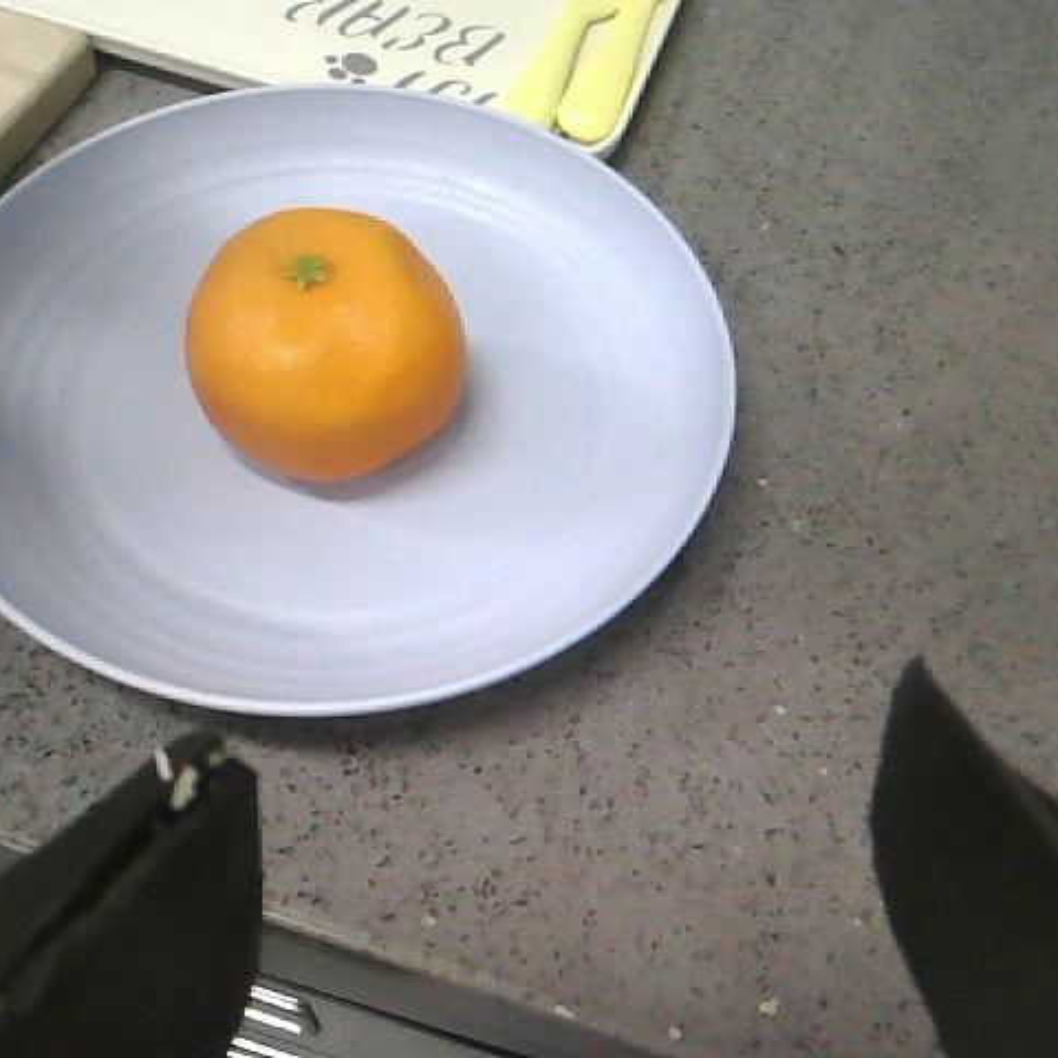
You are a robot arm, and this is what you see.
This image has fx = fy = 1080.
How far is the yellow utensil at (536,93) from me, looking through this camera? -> 41.2 cm
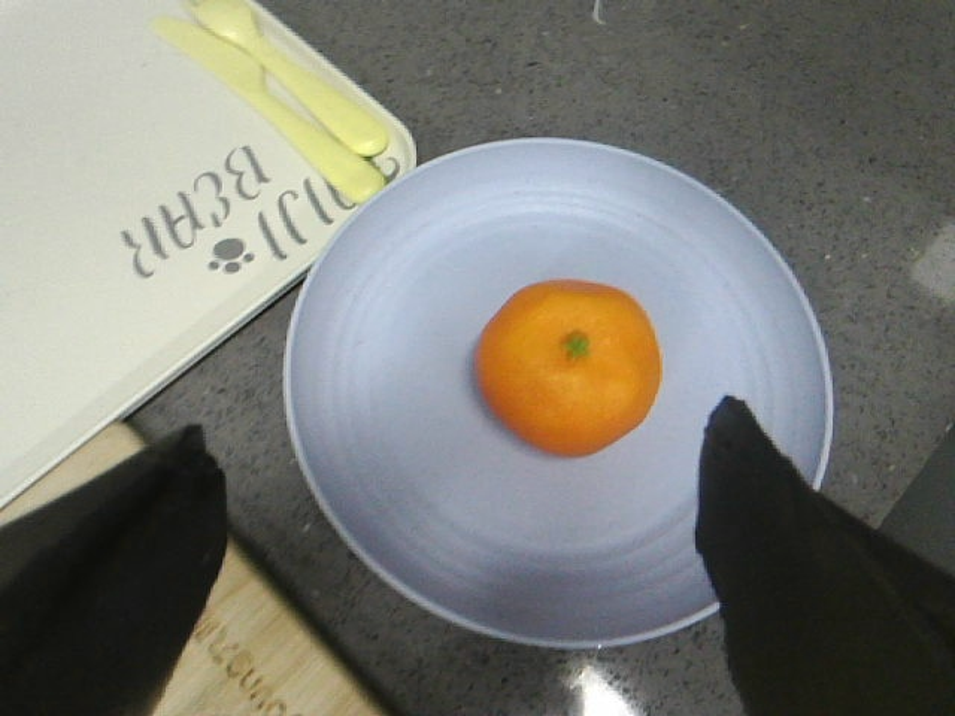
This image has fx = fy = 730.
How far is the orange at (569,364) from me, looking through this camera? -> 26.7 cm
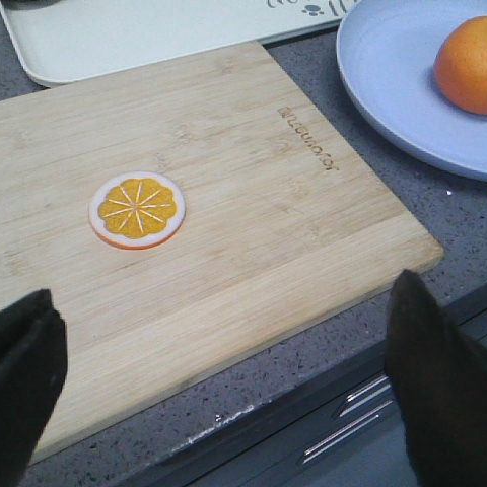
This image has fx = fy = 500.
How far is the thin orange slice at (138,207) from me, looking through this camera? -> 30.3 cm
